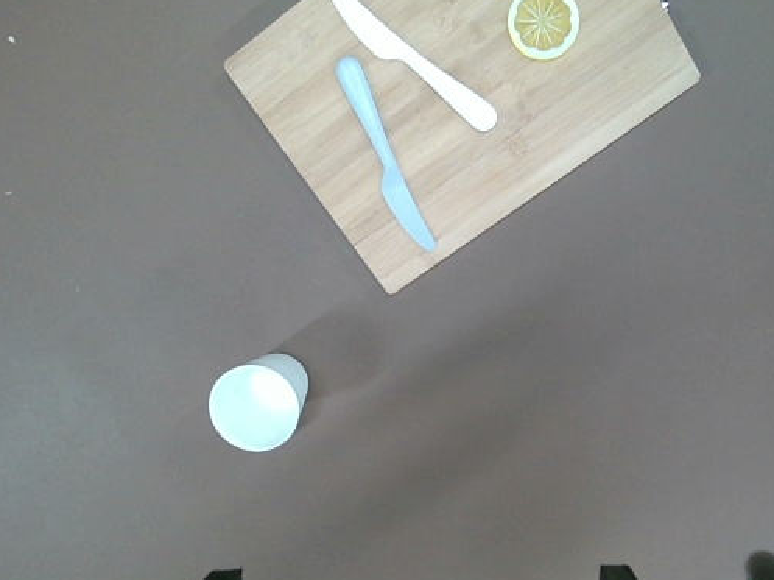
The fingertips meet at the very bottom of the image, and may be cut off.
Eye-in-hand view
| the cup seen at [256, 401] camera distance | 513 mm |
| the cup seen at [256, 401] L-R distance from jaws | left: 160 mm |
